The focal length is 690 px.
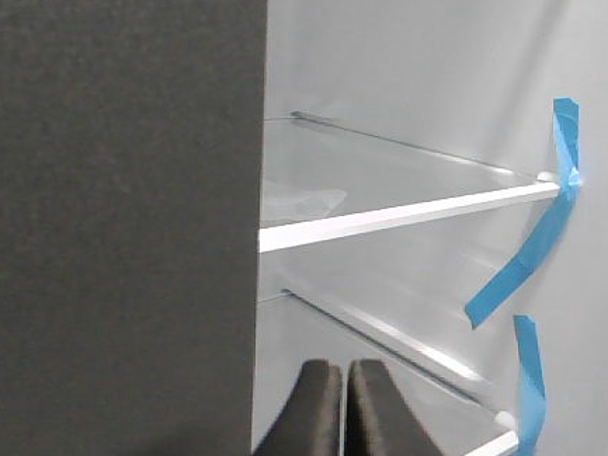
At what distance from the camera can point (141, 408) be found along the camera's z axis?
0.646 ft

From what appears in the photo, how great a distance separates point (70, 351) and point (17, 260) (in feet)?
0.097

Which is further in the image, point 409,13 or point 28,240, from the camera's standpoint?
point 409,13

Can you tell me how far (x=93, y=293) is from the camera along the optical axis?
175 mm

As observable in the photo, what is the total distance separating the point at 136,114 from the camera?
16.7 cm

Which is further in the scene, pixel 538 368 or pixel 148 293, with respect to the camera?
pixel 538 368

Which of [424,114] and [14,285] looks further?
[424,114]

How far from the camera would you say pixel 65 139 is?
156 mm

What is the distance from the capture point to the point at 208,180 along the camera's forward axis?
0.186 metres

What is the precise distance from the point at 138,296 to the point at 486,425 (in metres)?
0.414

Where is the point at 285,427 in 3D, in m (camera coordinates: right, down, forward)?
(-0.002, 0.025, 0.089)

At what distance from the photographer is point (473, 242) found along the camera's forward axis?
52.2 centimetres

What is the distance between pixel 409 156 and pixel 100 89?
0.428m

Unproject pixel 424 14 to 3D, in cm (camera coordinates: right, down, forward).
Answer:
(9.5, -16.7, 53.6)

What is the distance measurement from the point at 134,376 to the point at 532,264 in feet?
1.159

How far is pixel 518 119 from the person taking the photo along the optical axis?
1.540 feet

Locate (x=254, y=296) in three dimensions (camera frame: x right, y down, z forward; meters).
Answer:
(-0.015, 0.021, 0.208)

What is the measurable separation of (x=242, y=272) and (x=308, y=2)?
1.680ft

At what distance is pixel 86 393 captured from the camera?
18.2 cm

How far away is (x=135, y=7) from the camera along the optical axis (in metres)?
0.157

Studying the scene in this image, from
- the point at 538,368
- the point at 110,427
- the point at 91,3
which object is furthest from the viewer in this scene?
the point at 538,368

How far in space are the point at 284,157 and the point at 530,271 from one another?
11.11 inches

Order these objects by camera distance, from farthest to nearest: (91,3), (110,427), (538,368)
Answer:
(538,368) > (110,427) > (91,3)
